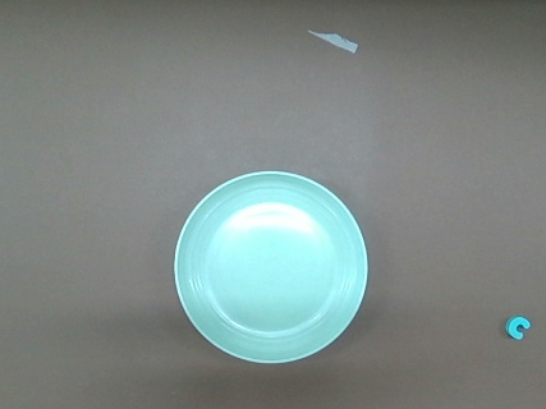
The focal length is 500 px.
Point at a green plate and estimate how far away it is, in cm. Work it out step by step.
Pixel: (271, 266)
Endpoints: (174, 267), (367, 267)
Size in pixels = 367 − 174 = 193 px
True size ≈ 19.8 cm
Depth = focal length × true size / size in pixels = 500 × 19.8 / 193 = 51.3 cm
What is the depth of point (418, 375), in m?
0.551
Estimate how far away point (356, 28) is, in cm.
52.3
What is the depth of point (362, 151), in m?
0.532
